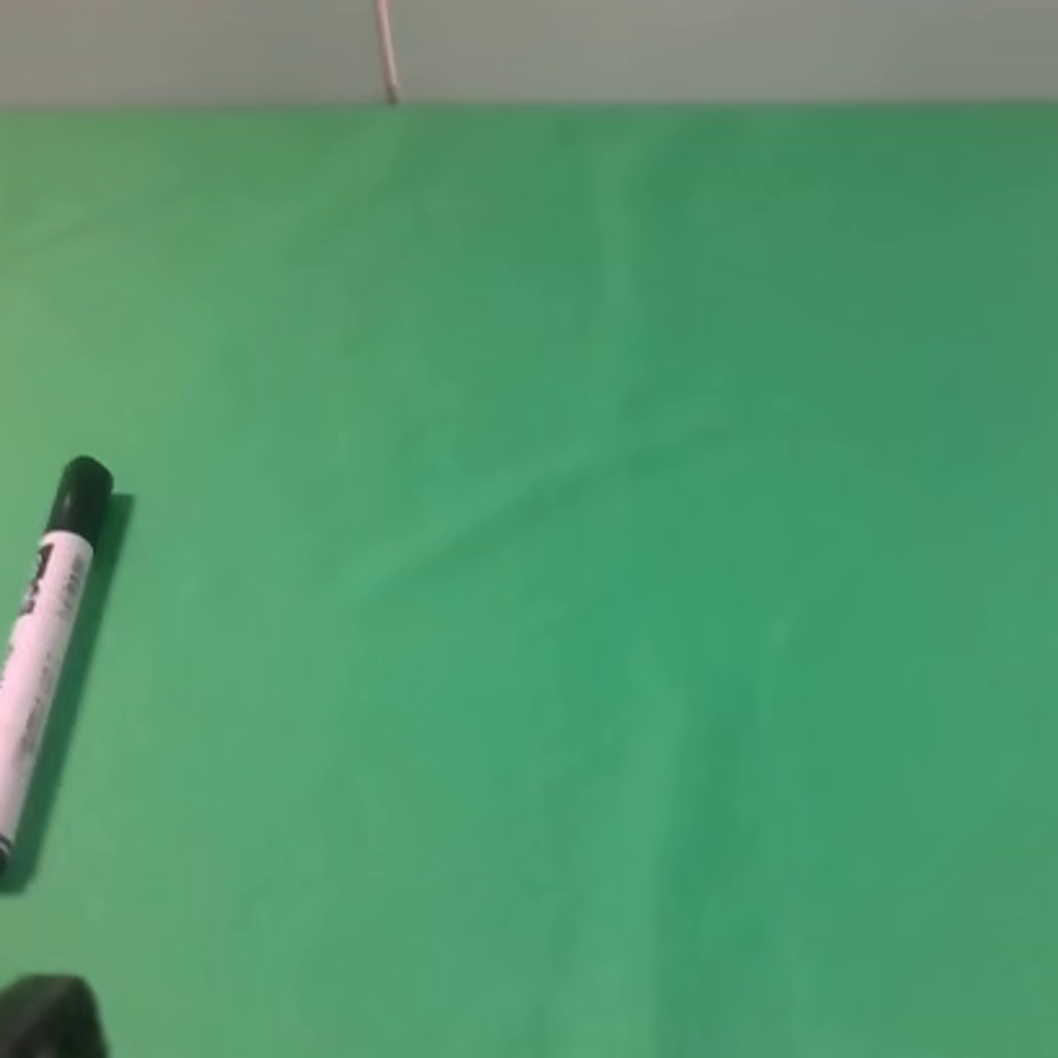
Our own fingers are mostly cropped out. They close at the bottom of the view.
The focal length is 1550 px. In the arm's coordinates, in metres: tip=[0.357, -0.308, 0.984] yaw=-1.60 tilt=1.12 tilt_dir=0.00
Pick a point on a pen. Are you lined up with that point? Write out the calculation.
Pen: at (24, 681)
Where the gripper would land, going straight down: below the image
Error right in the image ≈ -0.190 m
Error up in the image ≈ 0.223 m
Image right, in the arm's axes = (cos(yaw), sin(yaw)) = (cos(-1.60), sin(-1.60)) = (-0.029, -1.000)
Image up, in the arm's axes = (-sin(yaw), cos(yaw)) = (1.000, -0.029)
Move = error right * image right + error up * image up = -0.190 * (-0.029, -1.000) + 0.223 * (1.000, -0.029) = (0.229, 0.184) m
Target = tip + move = (0.357, -0.308) + (0.229, 0.184) = (0.586, -0.124) m
Length of the move = sqrt(0.229^2 + 0.184^2) = 0.294 m
Lined up (within 0.02 m)? 0.294 >= 0.02, so no
